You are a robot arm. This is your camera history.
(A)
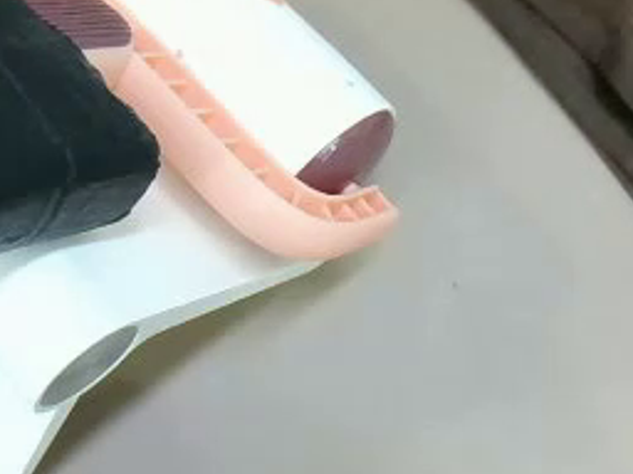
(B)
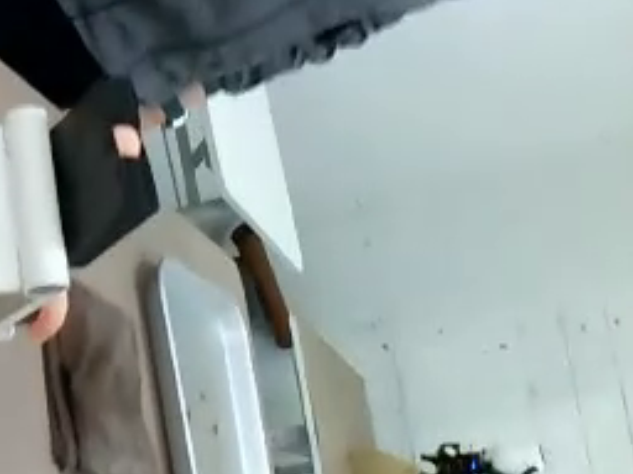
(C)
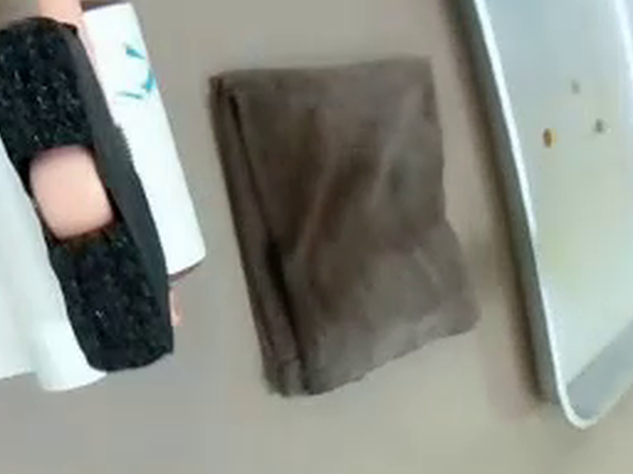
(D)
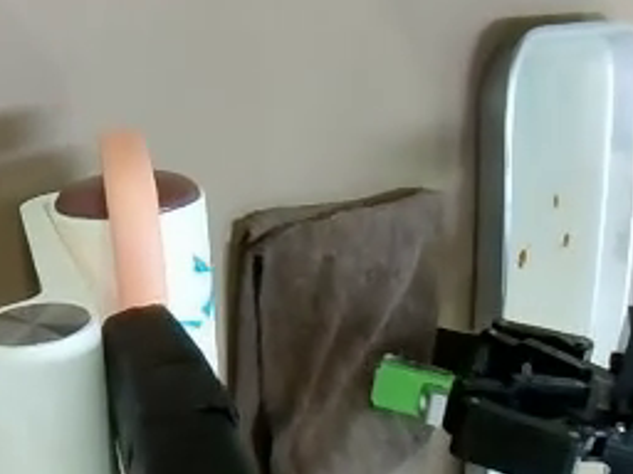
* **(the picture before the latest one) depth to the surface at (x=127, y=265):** 19.2 cm
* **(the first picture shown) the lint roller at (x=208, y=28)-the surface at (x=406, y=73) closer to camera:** The lint roller at (x=208, y=28)
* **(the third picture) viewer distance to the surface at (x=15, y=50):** 18.0 cm
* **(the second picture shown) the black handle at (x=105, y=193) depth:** 46.8 cm
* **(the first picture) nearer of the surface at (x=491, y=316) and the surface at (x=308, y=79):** The surface at (x=308, y=79)
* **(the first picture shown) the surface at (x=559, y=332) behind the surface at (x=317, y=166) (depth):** 4.6 cm
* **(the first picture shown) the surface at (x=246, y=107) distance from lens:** 19.4 cm
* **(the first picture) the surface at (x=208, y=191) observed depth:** 18.3 cm
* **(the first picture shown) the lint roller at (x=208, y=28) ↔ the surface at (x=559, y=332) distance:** 12.7 cm
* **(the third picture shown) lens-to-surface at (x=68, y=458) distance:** 35.1 cm
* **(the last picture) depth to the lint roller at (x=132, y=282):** 20.9 cm
